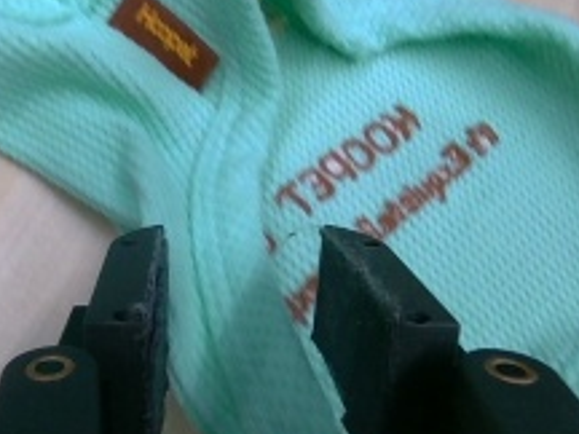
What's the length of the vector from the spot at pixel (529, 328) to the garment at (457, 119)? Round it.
about 6 centimetres

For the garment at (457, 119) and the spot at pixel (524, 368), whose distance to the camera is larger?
the garment at (457, 119)

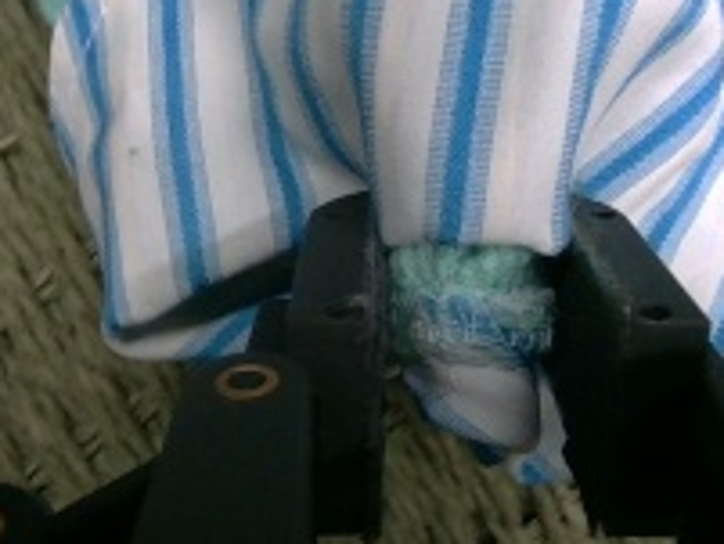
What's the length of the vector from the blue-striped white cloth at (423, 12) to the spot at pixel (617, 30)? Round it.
about 2 centimetres

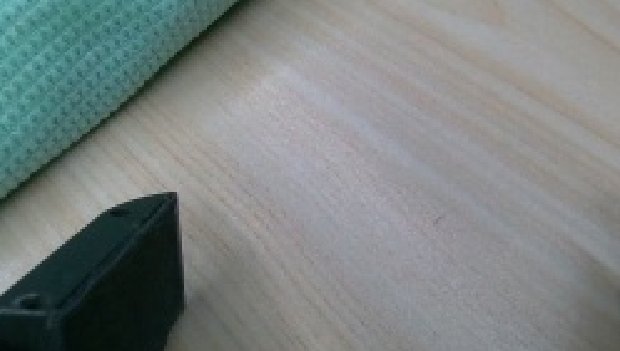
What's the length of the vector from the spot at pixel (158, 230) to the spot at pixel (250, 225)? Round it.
about 4 centimetres

